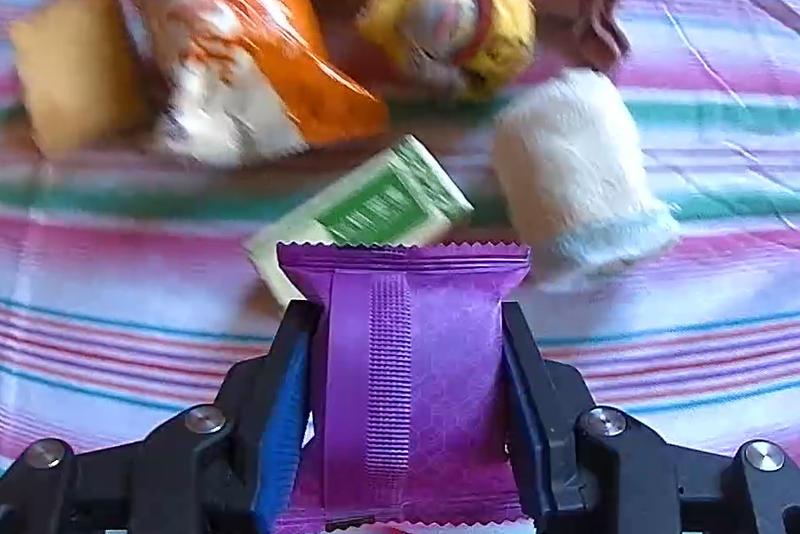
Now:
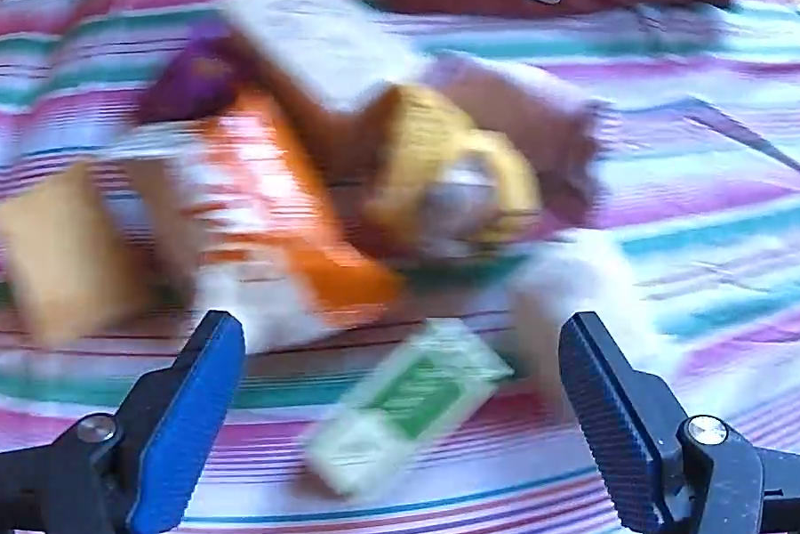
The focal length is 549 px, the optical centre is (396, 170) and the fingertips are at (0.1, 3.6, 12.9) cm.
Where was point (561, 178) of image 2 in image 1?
[586, 24]
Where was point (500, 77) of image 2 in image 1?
out of view
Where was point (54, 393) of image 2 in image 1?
[47, 200]
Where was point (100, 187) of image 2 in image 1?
[110, 7]
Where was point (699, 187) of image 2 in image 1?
[740, 65]
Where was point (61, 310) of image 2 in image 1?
[56, 119]
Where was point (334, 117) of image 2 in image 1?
out of view
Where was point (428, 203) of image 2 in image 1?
[417, 20]
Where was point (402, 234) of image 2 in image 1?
[394, 55]
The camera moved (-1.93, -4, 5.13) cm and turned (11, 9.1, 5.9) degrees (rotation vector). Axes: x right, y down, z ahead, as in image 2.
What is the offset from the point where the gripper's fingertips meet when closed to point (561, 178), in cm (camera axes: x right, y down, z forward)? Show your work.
Same point in image 1: (586, 24)
Lens distortion: too large to triangulate
Depth ≈ 25.1 cm
Right of the camera ≈ 7.8 cm
Down from the camera ≈ 0.4 cm
From the fingertips = (right, down, depth) - fingertips = (7.8, 0.4, 25.1) - (0.1, 3.6, 12.9) = (7.7, -3.2, 12.2) cm
Is that point where the fingertips would close? no
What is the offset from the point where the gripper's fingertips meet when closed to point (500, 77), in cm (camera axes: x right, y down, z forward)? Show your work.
Same point in image 1: out of view, so can't triangulate
Depth ≈ 24.3 cm
Right of the camera = (x - centre x) · depth / focal length = (500 - 396) · 24.3 / 549 = 4.6 cm
Down from the camera = (y - centre y) · depth / focal length = (77 - 170) · 24.3 / 549 = -4.1 cm
From the fingertips = (right, down, depth) - fingertips = (4.6, -4.1, 24.3) - (0.1, 3.6, 12.9) = (4.5, -7.7, 11.4) cm
Is that point where the fingertips would close? no
